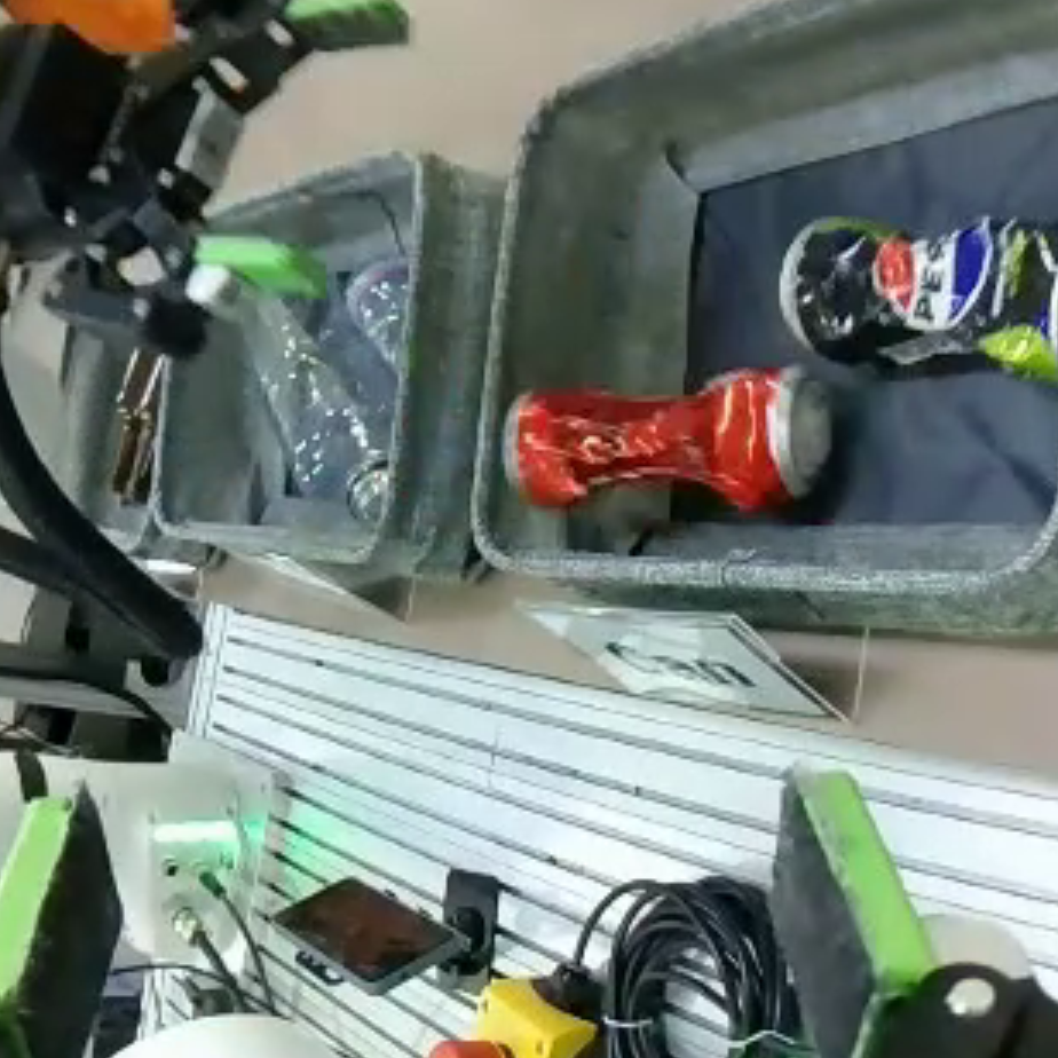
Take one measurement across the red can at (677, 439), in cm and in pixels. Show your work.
True size ≈ 13.6 cm
Opposite edges: (506, 439), (829, 439)
Size in the image = 829 - 506 = 323 px
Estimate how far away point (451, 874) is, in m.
0.865
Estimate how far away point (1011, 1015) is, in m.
0.094
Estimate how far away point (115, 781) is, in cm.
112.7
